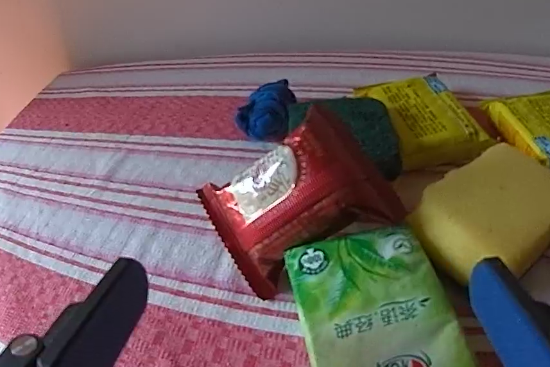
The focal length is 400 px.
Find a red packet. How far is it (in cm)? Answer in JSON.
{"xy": [317, 184], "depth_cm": 14.8}
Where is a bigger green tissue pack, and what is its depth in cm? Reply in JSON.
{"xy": [388, 352], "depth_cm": 11.2}
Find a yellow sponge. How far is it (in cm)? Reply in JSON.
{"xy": [502, 204], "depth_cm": 14.7}
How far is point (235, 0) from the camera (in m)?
0.335
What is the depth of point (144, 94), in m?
0.318
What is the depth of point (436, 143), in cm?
20.4
